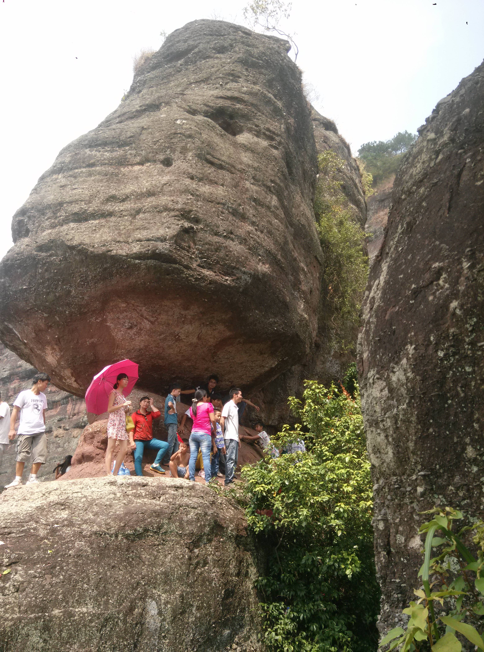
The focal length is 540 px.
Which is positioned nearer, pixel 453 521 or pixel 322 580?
pixel 453 521

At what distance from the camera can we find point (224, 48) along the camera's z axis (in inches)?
476

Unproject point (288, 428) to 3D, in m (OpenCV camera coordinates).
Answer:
(0.60, 1.31, 6.93)

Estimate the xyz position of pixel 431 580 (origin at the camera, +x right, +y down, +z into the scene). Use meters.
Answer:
(0.90, 1.21, 2.58)

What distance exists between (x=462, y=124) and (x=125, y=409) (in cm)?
522

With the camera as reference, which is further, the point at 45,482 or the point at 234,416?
the point at 234,416

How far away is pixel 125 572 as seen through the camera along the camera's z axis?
489cm

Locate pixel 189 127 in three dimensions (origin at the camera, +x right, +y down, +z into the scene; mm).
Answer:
(-901, -3440, 9383)

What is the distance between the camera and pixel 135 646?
14.9 feet

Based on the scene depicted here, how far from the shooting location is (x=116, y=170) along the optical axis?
29.5ft

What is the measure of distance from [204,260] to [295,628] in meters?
4.84

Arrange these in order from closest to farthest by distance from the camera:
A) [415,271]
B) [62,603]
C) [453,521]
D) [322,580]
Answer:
[453,521] → [415,271] → [62,603] → [322,580]

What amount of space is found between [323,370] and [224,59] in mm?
7057

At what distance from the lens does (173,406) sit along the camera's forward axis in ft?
25.8

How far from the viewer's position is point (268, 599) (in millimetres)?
5691

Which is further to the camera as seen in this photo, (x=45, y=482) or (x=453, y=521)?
(x=45, y=482)

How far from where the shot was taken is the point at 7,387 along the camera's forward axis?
17.4 m

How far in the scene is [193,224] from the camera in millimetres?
8023

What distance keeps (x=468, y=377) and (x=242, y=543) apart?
3.91 metres

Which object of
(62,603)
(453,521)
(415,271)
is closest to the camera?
(453,521)

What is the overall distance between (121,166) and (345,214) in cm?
658

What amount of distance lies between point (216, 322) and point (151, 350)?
1.13 meters

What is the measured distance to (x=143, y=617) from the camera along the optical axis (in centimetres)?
470
